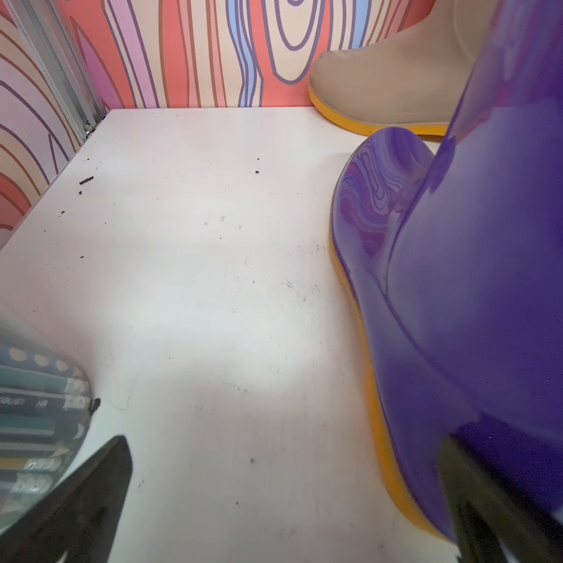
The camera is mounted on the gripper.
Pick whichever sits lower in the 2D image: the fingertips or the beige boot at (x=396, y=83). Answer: the fingertips
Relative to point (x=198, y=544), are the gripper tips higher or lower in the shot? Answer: higher
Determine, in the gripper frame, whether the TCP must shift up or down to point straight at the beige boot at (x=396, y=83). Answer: up
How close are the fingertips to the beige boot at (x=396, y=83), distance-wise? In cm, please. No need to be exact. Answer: 31 cm
